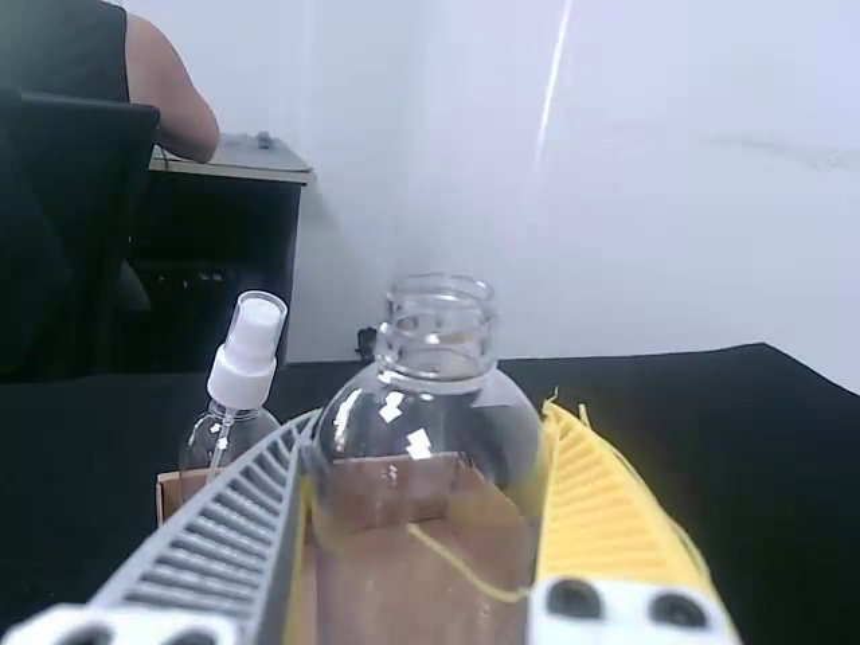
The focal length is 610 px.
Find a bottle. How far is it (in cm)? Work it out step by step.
Pixel: (427, 457)
Edge pixels: (304, 459), (547, 459)
Size in the image = 547 - 304 = 243 px
Real size ≈ 4.4 cm
Distance from the camera = focal length × real size / size in the image = 610 × 4.4 / 243 = 11.0 cm
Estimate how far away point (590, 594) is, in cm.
7.7
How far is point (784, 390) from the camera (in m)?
0.616
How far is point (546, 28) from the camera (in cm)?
108.5
